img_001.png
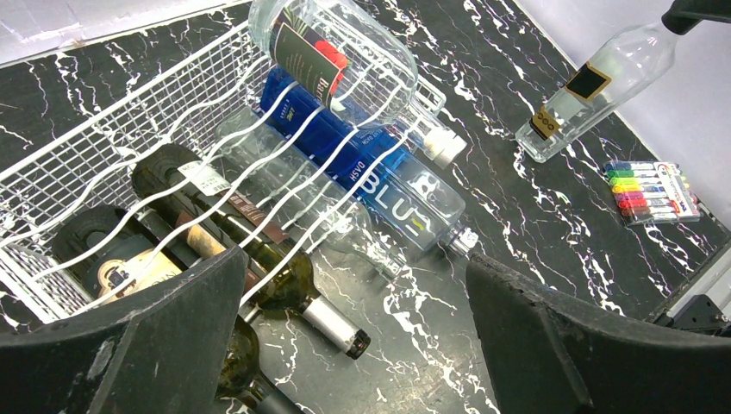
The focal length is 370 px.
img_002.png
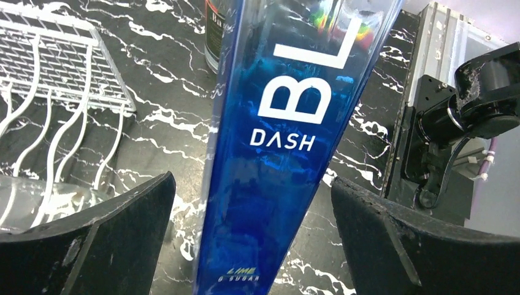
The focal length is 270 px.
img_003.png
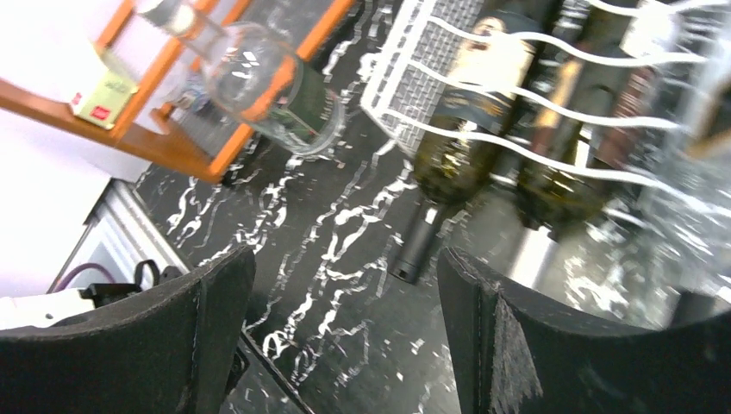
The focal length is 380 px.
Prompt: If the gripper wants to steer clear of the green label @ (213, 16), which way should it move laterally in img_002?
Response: right

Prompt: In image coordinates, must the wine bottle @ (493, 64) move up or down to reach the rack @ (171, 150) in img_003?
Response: down

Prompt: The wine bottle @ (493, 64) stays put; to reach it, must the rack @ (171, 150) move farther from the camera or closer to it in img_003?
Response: closer

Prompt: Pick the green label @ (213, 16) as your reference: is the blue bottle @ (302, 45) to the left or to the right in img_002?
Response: right

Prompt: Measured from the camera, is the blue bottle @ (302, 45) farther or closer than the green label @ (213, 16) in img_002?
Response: closer

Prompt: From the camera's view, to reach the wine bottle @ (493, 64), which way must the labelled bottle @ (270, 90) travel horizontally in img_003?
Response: right

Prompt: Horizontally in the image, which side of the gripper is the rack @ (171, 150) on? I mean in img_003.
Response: left

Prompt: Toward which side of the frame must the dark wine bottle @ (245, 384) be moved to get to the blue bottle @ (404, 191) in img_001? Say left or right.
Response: right

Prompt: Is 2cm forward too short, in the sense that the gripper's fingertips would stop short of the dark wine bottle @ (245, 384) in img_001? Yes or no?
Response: no

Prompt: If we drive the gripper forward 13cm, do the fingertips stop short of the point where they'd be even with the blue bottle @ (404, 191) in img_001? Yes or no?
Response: yes

